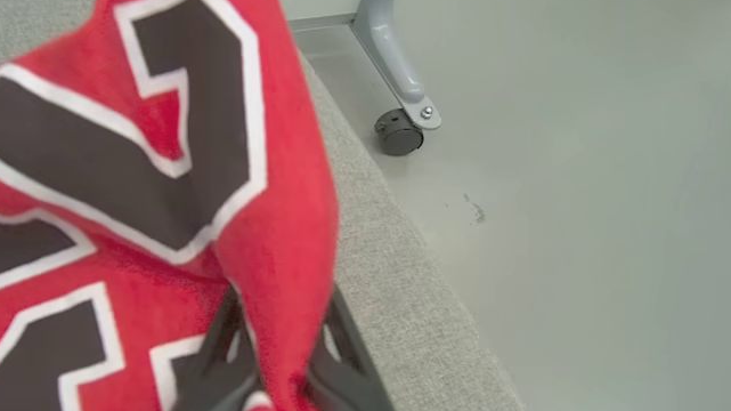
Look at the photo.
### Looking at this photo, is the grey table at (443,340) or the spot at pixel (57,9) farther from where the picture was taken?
Of the grey table at (443,340) and the spot at pixel (57,9), the more remote from the camera is the spot at pixel (57,9).

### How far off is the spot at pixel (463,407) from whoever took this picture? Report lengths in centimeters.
From where the picture was taken, the spot at pixel (463,407) is about 17.4 cm away.

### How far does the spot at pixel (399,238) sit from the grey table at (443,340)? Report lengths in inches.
The segment joining the grey table at (443,340) and the spot at pixel (399,238) has a length of 1.5 in.

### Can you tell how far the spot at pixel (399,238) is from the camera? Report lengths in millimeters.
Along the camera's viewing axis, the spot at pixel (399,238) is 201 mm out.

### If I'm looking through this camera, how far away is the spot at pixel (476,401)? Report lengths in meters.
The spot at pixel (476,401) sits 0.177 m from the camera.

